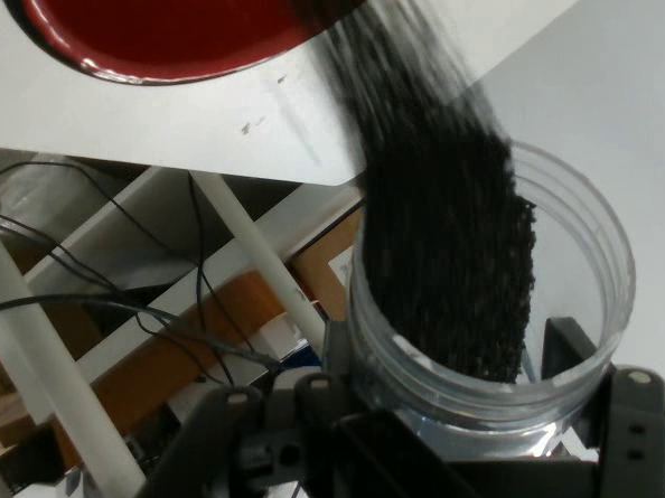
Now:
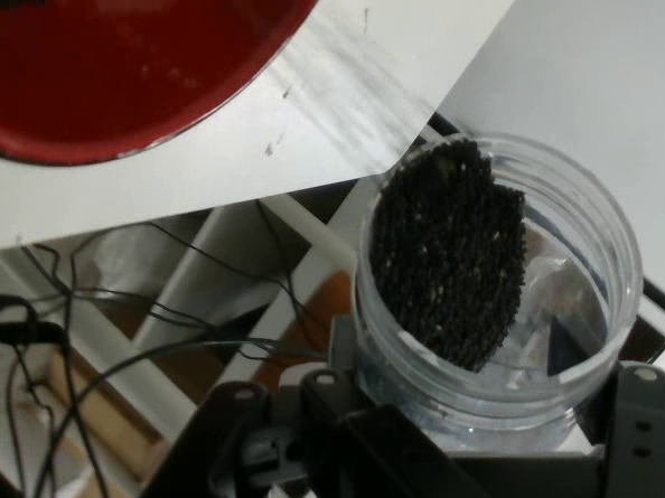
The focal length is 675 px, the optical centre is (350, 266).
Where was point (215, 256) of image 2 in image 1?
[135, 219]
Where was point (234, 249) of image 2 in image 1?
[154, 217]
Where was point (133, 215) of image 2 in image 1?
[99, 152]
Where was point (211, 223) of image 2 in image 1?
[140, 183]
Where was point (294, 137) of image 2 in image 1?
[273, 124]
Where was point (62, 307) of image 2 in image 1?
out of view
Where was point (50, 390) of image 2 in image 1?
out of view
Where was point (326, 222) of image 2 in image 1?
[254, 218]
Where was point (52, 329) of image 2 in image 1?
out of view
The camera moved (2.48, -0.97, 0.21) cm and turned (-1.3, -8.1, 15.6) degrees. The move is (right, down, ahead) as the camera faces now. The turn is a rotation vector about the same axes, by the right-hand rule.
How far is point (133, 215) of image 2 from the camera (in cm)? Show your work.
In image 1: (99, 152)
Lens distortion: small
With the camera's turn undone = (99, 152) rotated by (1.3, 8.1, -15.6) degrees = (179, 198)
Disparity in x = 179 - 133 = 46 px
Pixels from centre = 179 - 350 = -171 px
Depth = (focal length * move right - pixels from centre * move ahead) / disparity = (675 * 2.48 - (-171) * 0.21) / 46 = (1674 - (-35.91)) / 46 = 1709.91 / 46 = 37.2 cm
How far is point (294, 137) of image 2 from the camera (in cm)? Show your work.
In image 1: (273, 124)
Lens distortion: small
With the camera's turn undone = (273, 124) rotated by (1.3, 8.1, -15.6) degrees = (330, 123)
Disparity in x = 330 - 294 = 36 px
Pixels from centre = 330 - 350 = -20 px
Depth = (focal length * move right - pixels from centre * move ahead) / disparity = (675 * 2.48 - (-20) * 0.21) / 36 = (1674 - (-4.2)) / 36 = 1678.2 / 36 = 46.6 cm
